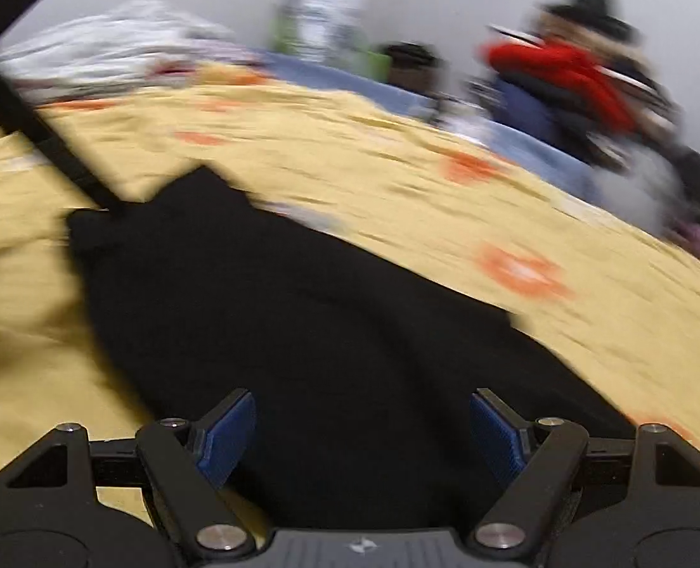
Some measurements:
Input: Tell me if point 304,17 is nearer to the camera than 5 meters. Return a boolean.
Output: true
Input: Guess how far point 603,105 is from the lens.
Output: It's 1.66 meters away.
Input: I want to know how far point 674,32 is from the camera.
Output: Looks like 1.77 meters.
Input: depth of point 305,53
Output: Its depth is about 2.22 meters.
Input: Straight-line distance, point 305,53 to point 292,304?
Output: About 2.29 meters.
